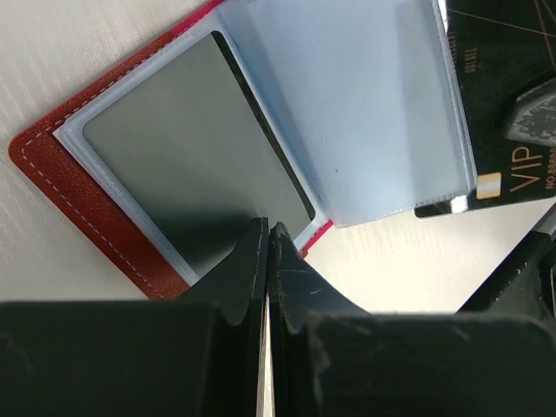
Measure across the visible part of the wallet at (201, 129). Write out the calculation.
Physical size ≈ 12.7 cm
Opposite edges: (38, 187), (447, 43)
Apparent size = sqrt((447 - 38)^2 + (187 - 43)^2) = 434 px
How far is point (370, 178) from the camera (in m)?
0.15
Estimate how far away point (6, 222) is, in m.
0.11
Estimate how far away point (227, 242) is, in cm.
14.2
